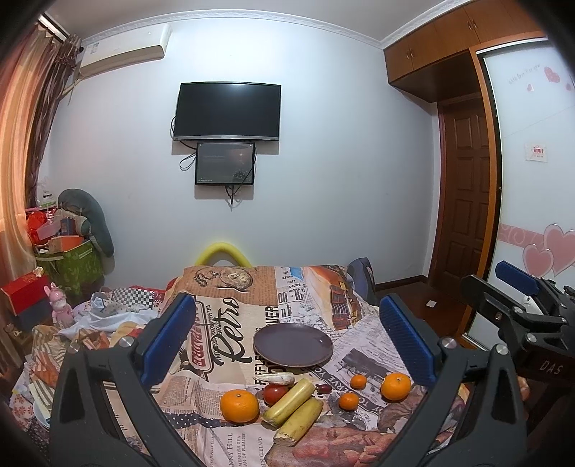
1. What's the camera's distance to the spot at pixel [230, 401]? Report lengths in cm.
27.1 cm
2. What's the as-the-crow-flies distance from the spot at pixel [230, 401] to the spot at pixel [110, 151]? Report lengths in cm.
172.7 cm
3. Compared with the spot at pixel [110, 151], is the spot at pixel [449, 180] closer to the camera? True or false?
false
